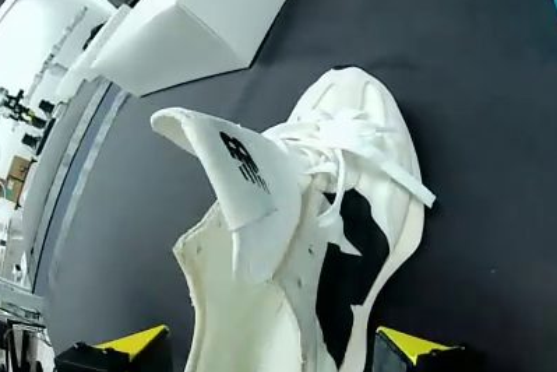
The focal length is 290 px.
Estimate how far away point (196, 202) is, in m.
0.335
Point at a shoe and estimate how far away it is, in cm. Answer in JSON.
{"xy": [250, 341], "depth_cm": 16.3}
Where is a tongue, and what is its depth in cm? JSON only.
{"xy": [250, 175], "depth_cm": 9.5}
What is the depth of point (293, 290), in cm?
11.4
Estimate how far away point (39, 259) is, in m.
0.858
